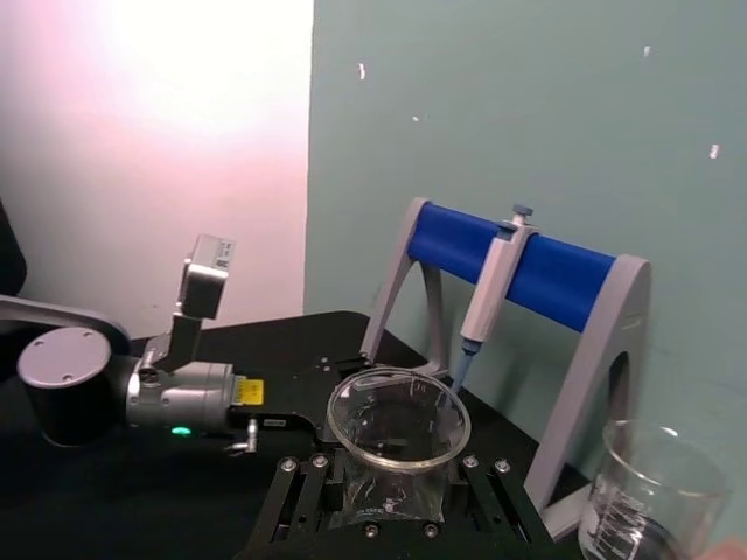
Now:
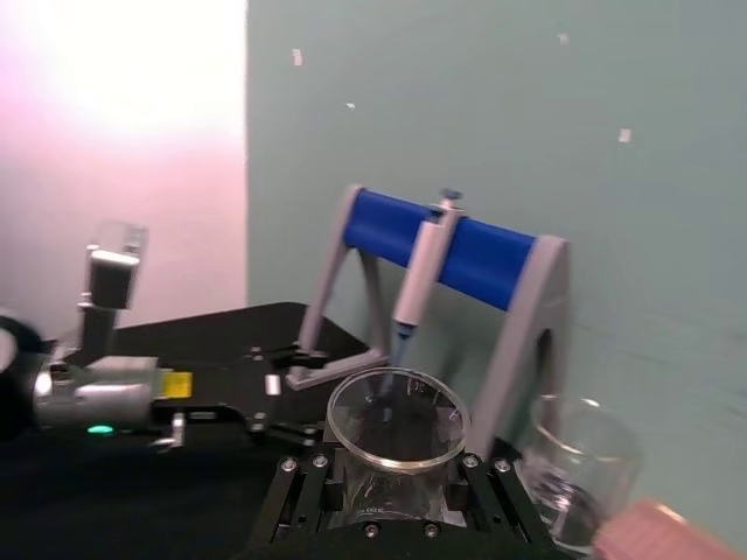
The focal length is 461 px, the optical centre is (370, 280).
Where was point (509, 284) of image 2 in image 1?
[584, 303]
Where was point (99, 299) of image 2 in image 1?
[188, 309]
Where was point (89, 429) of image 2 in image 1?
[172, 430]
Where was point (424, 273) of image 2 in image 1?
[493, 290]
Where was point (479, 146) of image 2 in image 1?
[549, 161]
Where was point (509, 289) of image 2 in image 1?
[585, 309]
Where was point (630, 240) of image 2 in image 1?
[718, 262]
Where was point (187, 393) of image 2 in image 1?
[260, 400]
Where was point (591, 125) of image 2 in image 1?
[675, 140]
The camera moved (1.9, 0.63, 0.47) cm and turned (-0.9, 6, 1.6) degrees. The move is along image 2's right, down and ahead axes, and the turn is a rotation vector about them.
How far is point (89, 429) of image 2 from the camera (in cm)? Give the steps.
Match in image 1: (172, 430)
Lens distortion: small
Corrected for the turn = (172, 430) rotated by (0.9, -6, -1.6) degrees = (118, 436)
Parallax in x = 118 - 89 = 29 px
Pixels from centre = 118 - 370 = -252 px
Depth = (focal length * move right - pixels from centre * move ahead) / parallax = (461 * 1.9 - (-252) * 0.47) / 29 = (875.9 - (-118.44)) / 29 = 994.34 / 29 = 34.3 cm
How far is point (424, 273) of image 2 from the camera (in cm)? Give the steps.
Match in image 1: (493, 290)
Lens distortion: small
Corrected for the turn = (493, 290) rotated by (0.9, -6, -1.6) degrees = (443, 280)
Parallax in x = 443 - 424 = 19 px
Pixels from centre = 443 - 370 = 73 px
Depth = (focal length * move right - pixels from centre * move ahead) / parallax = (461 * 1.9 - 73 * 0.47) / 19 = (875.9 - 34.31) / 19 = 841.59 / 19 = 44.3 cm
